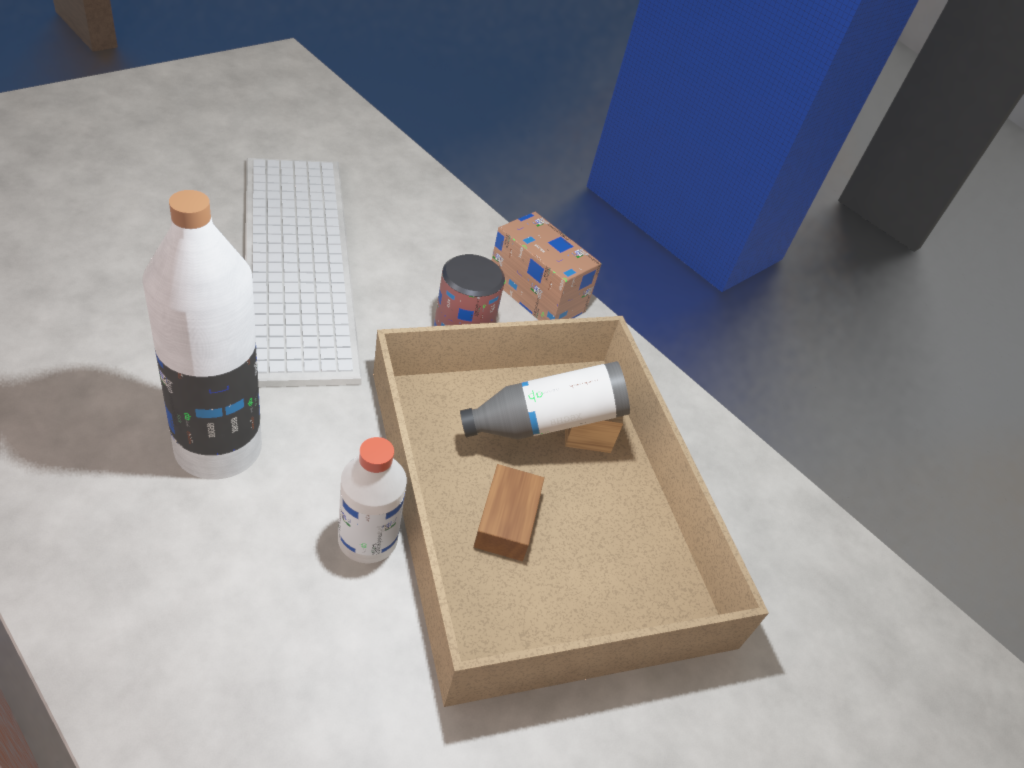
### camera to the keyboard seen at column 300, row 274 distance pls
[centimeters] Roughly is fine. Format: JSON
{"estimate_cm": 106}

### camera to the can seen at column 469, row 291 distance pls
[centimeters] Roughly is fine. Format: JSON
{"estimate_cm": 96}

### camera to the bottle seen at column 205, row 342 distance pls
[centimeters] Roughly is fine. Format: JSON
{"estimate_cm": 72}

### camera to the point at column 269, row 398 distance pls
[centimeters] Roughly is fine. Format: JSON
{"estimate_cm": 94}

